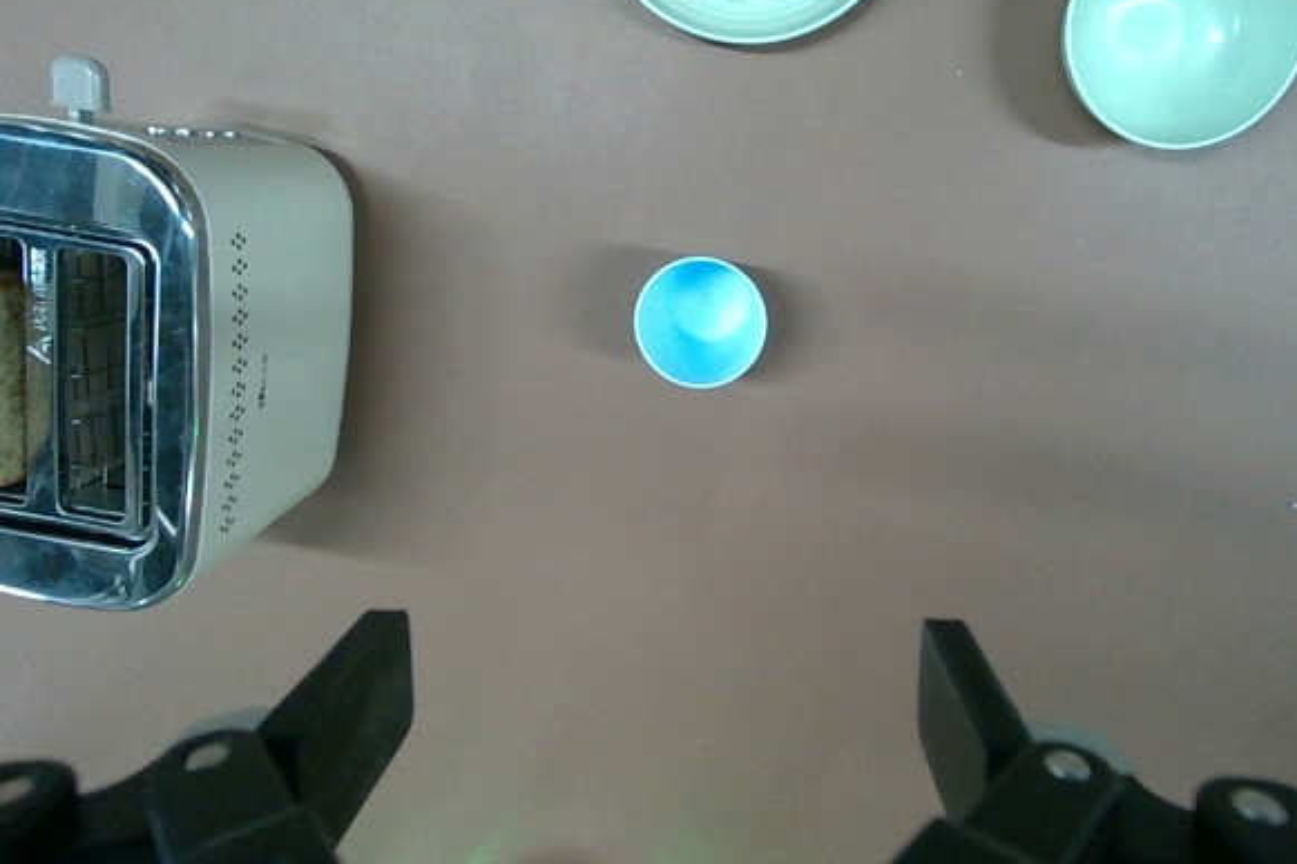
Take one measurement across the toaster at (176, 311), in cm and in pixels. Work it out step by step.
True size ≈ 24.3 cm
Edge pixels: (176, 128), (176, 592)
Size in pixels = 592 − 128 = 464 px
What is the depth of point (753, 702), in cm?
64.2
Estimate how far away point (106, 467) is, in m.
0.448
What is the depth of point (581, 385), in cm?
59.9
